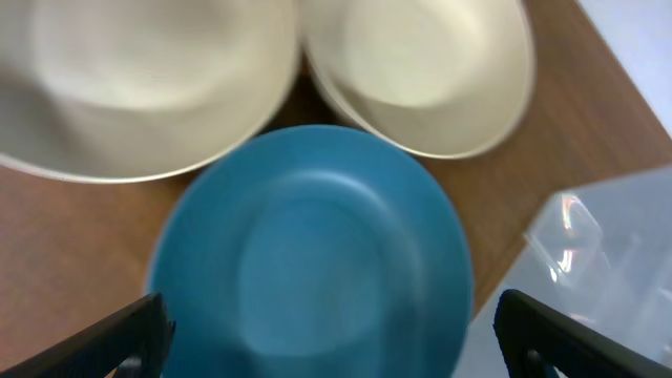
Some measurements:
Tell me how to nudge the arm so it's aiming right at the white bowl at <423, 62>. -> 0.08 m right and 0.04 m up
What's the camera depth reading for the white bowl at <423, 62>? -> 0.31 m
